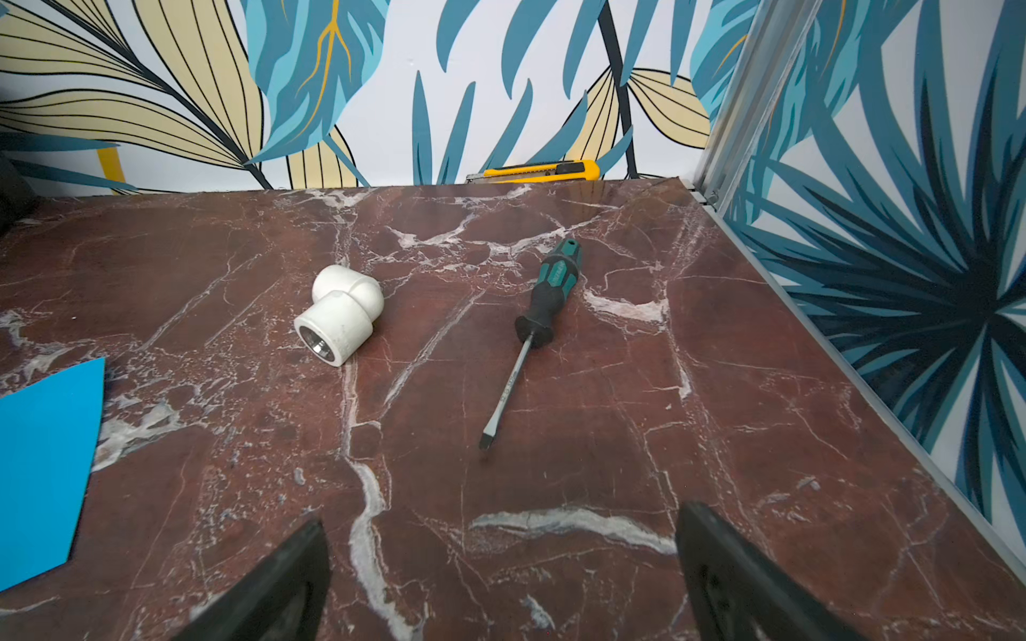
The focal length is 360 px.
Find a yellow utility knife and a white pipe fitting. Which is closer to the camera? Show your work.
Yellow utility knife: pixel (572, 170), depth ≈ 42.2 cm
White pipe fitting: pixel (333, 326), depth ≈ 22.1 cm
Compare the depths: 22.1 < 42.2
Closer to the camera: white pipe fitting
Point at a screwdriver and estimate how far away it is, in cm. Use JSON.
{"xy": [557, 279], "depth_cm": 26.0}
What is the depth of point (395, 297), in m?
0.284
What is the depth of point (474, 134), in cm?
40.6
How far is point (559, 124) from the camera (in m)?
0.408
